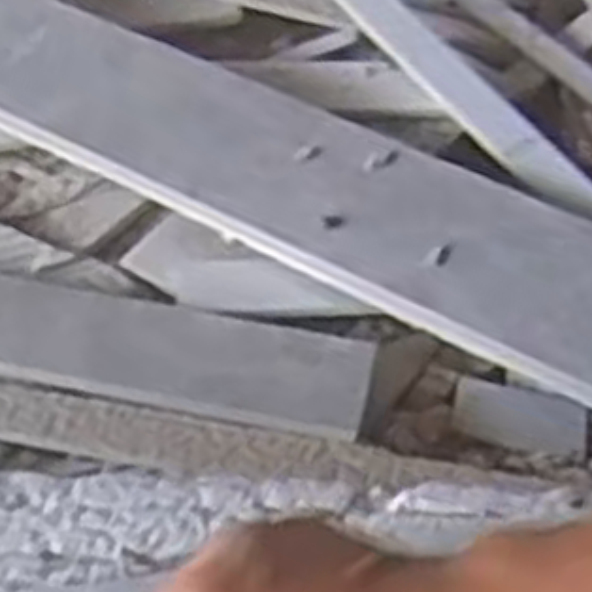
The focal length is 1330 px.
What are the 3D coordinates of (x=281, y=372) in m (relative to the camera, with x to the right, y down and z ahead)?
(-0.007, 0.038, 0.674)

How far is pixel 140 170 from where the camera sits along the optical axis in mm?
741

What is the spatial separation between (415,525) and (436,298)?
0.606 feet

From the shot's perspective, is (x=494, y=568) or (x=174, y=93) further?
(x=174, y=93)

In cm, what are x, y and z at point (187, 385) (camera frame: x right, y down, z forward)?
(-5.4, 4.4, 66.2)

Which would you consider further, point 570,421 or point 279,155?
point 279,155

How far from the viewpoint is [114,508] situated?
527mm

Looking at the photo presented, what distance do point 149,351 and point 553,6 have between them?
0.41 meters

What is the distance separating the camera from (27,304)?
2.253ft

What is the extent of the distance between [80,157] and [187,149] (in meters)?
0.07

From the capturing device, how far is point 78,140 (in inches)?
29.69

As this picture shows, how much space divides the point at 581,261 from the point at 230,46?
0.941 feet

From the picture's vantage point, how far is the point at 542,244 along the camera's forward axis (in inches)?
28.27

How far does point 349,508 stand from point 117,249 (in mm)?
277

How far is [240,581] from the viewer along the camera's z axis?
38.6cm

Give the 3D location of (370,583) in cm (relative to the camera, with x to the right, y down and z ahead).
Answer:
(2.1, 8.1, 38.5)

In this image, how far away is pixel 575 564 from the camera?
37.5cm

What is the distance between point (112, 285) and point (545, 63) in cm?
32.8

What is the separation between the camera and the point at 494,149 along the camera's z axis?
0.79m

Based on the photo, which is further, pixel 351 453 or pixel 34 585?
pixel 351 453

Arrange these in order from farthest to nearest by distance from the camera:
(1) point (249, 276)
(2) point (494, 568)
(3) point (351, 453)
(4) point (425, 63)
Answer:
(4) point (425, 63) → (1) point (249, 276) → (3) point (351, 453) → (2) point (494, 568)

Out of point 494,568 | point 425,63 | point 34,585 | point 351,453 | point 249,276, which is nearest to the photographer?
point 494,568

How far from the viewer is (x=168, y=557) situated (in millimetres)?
517
